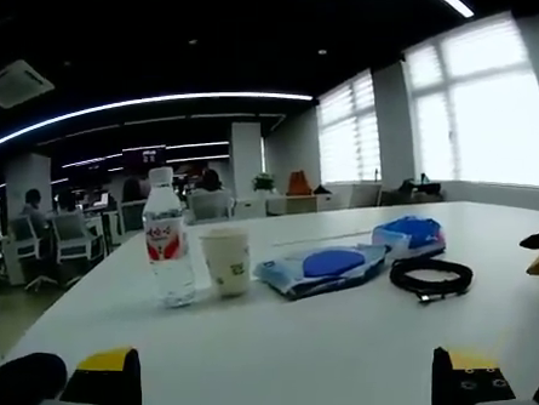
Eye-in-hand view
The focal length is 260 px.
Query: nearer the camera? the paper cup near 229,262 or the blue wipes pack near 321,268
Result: the paper cup
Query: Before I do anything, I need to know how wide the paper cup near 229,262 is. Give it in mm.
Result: Around 57 mm, I'd say.
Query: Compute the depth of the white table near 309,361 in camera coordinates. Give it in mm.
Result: The depth is 195 mm.
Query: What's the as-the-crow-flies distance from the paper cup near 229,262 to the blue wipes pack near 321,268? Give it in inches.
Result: Roughly 5.3 in.
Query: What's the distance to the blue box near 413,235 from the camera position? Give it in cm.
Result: Approximately 42.7 cm.
